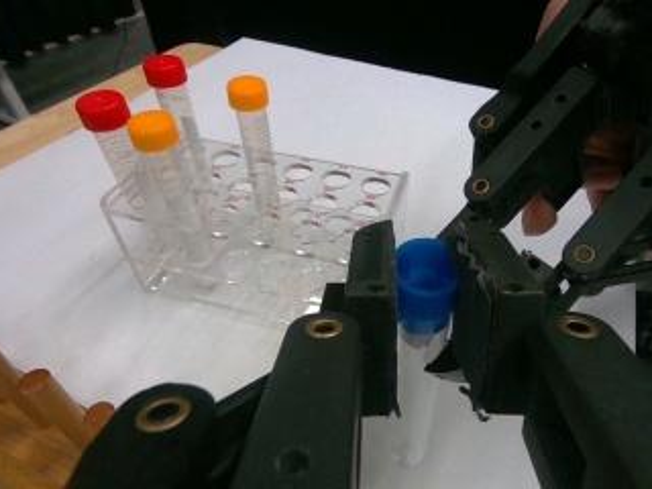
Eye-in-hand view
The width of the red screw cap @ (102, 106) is 2.1 centimeters.
